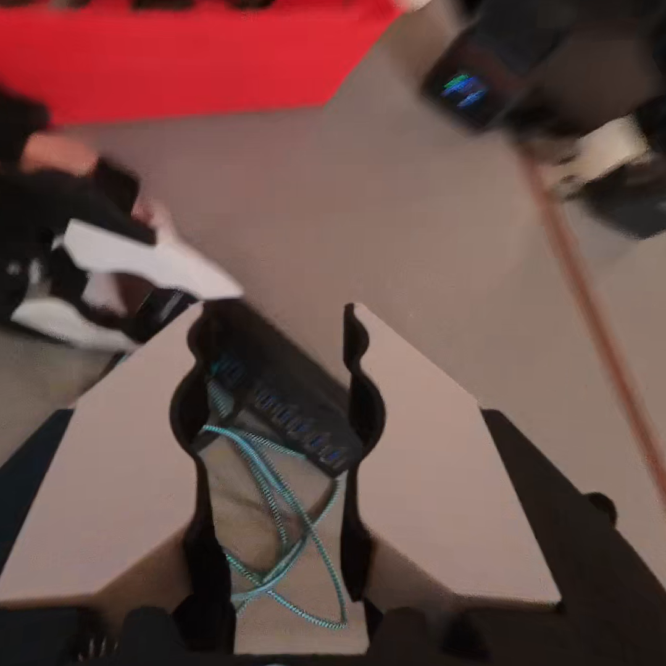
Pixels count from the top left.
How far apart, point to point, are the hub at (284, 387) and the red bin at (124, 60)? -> 21.8 cm.
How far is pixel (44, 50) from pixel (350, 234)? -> 23.5 cm.
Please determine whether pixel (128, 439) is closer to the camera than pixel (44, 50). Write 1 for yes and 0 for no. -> 1
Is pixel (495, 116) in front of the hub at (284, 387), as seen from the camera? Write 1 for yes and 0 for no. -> 0
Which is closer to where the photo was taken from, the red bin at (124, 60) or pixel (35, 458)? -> Pixel (35, 458).
